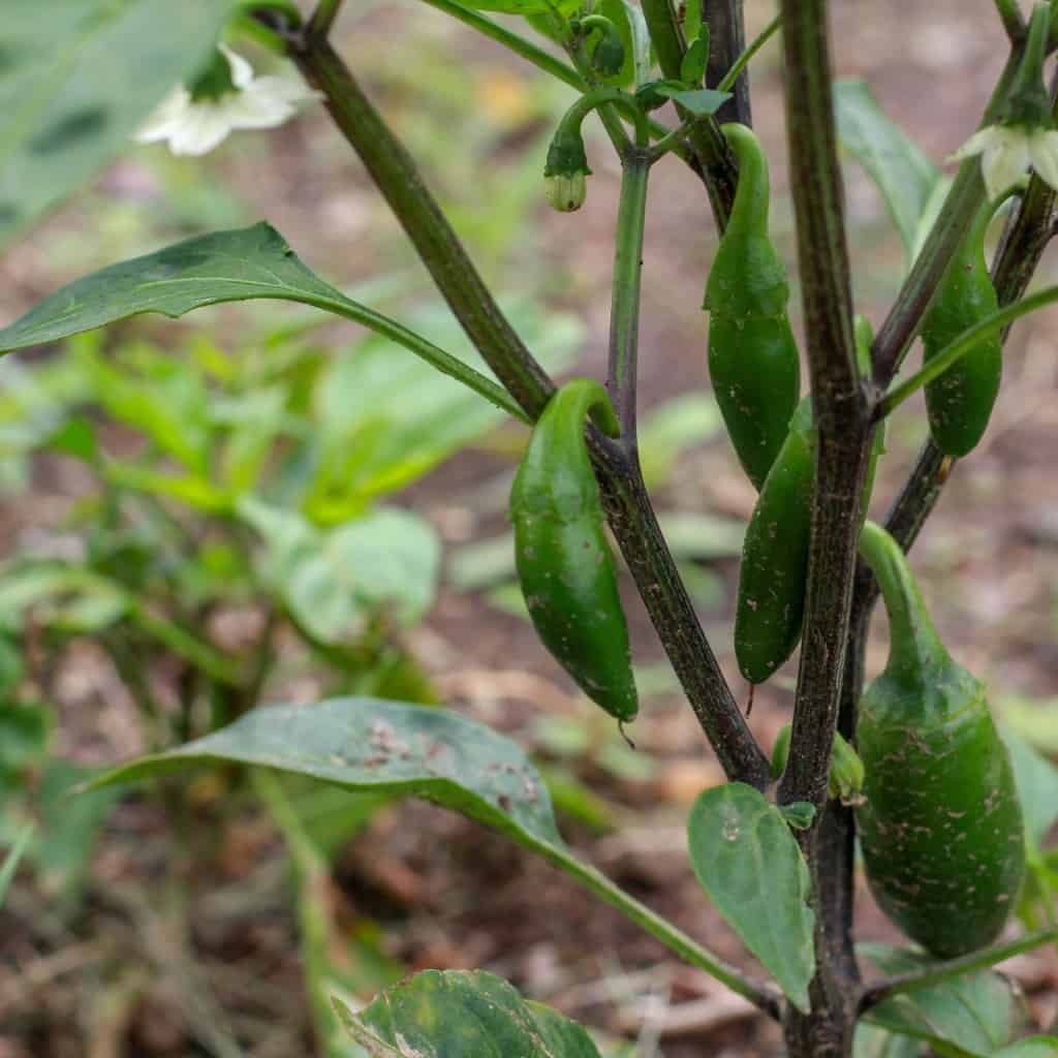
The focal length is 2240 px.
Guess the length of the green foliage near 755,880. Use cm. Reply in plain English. It's about 4.0 centimetres long.
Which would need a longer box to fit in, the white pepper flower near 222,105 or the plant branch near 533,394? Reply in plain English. The plant branch is the bigger object.
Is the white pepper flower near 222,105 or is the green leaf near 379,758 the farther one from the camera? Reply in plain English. The green leaf is further away.
